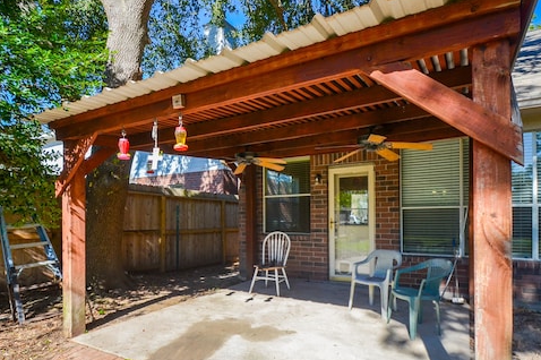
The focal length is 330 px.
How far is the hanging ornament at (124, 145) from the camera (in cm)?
312.9
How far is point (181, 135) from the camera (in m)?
3.034
